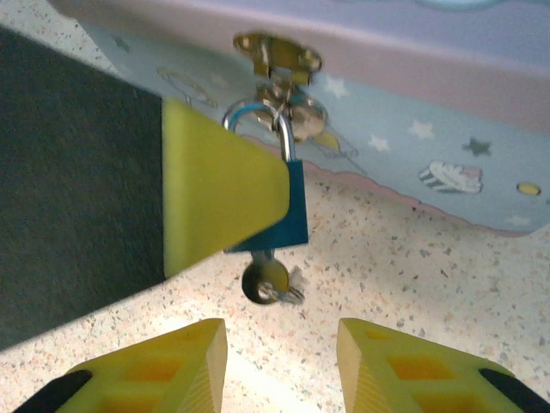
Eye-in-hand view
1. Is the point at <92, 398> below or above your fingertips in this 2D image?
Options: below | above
below
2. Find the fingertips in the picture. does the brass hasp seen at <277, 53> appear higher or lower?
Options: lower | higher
higher
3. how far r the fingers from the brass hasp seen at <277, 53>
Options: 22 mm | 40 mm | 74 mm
74 mm
